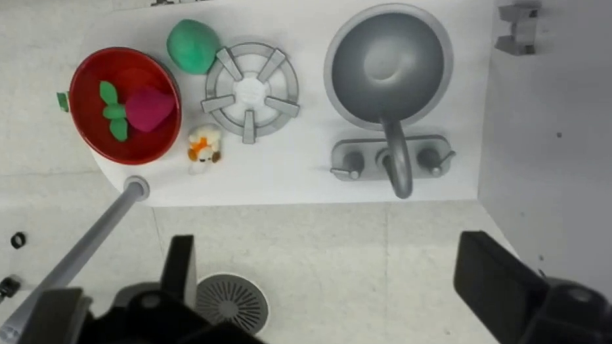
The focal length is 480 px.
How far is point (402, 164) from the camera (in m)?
0.46
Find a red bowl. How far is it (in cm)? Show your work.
Position in the image: (83, 126)
Edge pixels: (85, 59), (166, 152)
Size in the image = √((166 − 85)² + (152 − 59)²) = 123 px
Real size ≈ 16.2 cm
Distance = focal length × real size / size in the image = 480 × 16.2 / 123 = 63.2 cm
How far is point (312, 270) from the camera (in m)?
1.27
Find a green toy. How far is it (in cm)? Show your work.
Position in the image: (192, 47)
Edge pixels: (169, 34), (215, 59)
Size in the image = √((215 − 169)² + (59 − 34)²) = 52 px
Real size ≈ 6.7 cm
Distance = focal length × real size / size in the image = 480 × 6.7 / 52 = 61.8 cm
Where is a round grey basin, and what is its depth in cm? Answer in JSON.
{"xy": [388, 64], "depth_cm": 63.8}
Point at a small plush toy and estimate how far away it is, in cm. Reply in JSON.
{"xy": [205, 144], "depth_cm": 69.9}
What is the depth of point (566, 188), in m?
0.40
